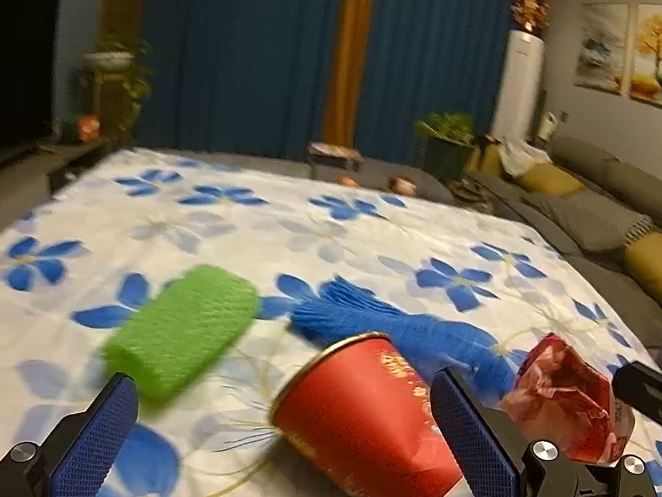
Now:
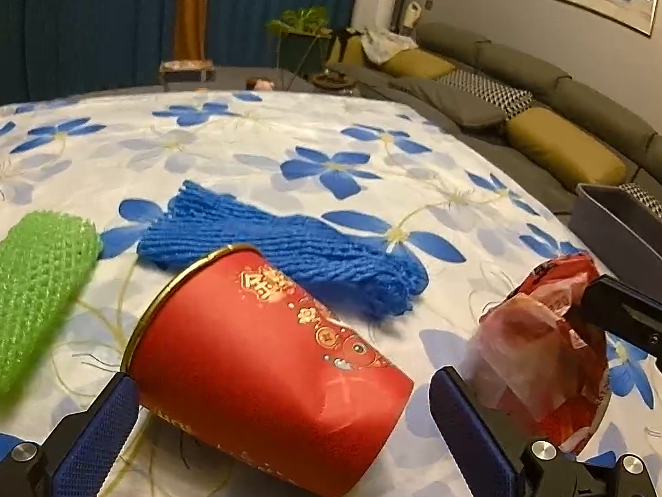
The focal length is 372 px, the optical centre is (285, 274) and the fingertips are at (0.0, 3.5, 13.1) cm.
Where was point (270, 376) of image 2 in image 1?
[384, 428]
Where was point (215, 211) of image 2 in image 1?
[358, 302]
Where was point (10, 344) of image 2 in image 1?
[180, 362]
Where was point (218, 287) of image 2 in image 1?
[360, 359]
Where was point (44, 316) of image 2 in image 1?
[210, 349]
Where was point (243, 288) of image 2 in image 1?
[378, 363]
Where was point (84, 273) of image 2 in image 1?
[243, 326]
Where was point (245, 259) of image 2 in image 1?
[383, 344]
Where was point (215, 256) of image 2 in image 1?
[361, 338]
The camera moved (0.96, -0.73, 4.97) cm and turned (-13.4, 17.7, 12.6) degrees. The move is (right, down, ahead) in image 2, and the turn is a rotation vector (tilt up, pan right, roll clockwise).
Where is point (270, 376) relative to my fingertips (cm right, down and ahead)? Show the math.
Same point in image 1: (384, 428)
Lens distortion: too large to triangulate
Depth ≈ 10.5 cm
Right of the camera = (x - centre x) · depth / focal length = (270 - 285) · 10.5 / 372 = -0.4 cm
Down from the camera = (y - centre y) · depth / focal length = (376 - 274) · 10.5 / 372 = 2.9 cm
From the fingertips = (right, down, depth) - fingertips = (-0.4, 2.9, 10.5) - (0.0, 3.5, 13.1) = (-0.4, -0.6, -2.6) cm
Between the fingers? maybe
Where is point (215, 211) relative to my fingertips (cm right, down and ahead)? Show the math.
Same point in image 1: (358, 302)
Lens distortion: too large to triangulate
Depth ≈ 23.8 cm
Right of the camera = (x - centre x) · depth / focal length = (215 - 285) · 23.8 / 372 = -4.5 cm
Down from the camera = (y - centre y) · depth / focal length = (211 - 274) · 23.8 / 372 = -4.0 cm
From the fingertips = (right, down, depth) - fingertips = (-4.5, -4.0, 23.8) - (0.0, 3.5, 13.1) = (-4.5, -7.5, 10.7) cm
Between the fingers? no
